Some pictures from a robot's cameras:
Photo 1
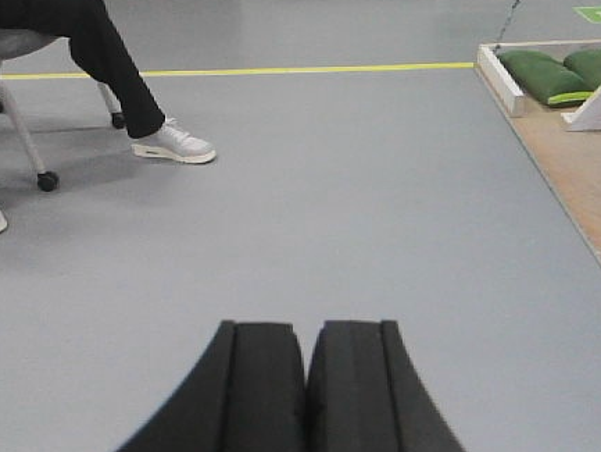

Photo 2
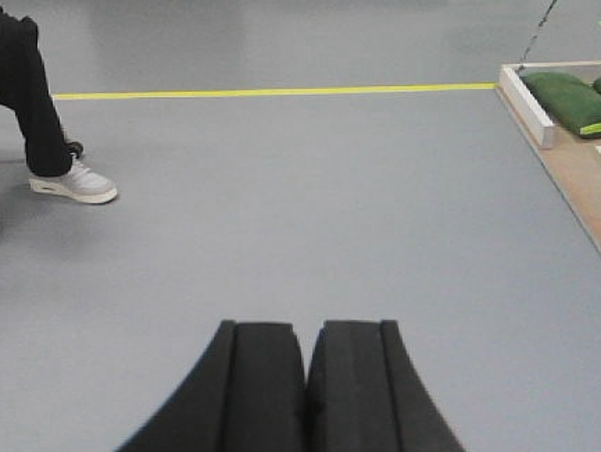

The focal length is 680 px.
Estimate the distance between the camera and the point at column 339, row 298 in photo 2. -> Measured from the camera, the point at column 339, row 298 in photo 2 is 154 centimeters away.
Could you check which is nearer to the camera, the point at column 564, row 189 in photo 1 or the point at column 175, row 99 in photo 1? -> Looking at the point at column 564, row 189 in photo 1 and the point at column 175, row 99 in photo 1, the camera sits closer to the point at column 564, row 189 in photo 1.
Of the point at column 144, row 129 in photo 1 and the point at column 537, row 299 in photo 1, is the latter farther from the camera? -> No.
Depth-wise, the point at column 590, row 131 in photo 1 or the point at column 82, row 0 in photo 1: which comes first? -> Looking at the point at column 590, row 131 in photo 1 and the point at column 82, row 0 in photo 1, the camera sits closer to the point at column 82, row 0 in photo 1.
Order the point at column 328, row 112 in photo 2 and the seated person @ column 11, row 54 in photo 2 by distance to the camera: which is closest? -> Of the point at column 328, row 112 in photo 2 and the seated person @ column 11, row 54 in photo 2, nearest the camera position is the seated person @ column 11, row 54 in photo 2.
